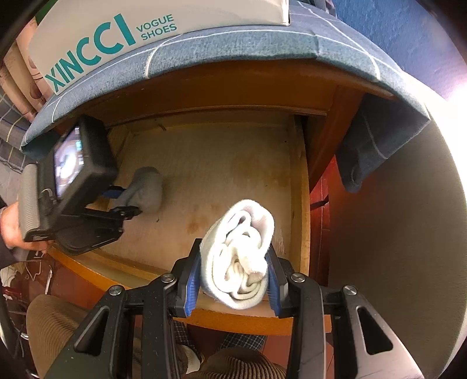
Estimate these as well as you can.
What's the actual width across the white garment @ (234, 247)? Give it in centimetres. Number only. 3.4
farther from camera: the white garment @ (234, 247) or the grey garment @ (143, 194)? grey garment
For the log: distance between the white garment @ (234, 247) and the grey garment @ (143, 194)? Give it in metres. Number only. 0.190
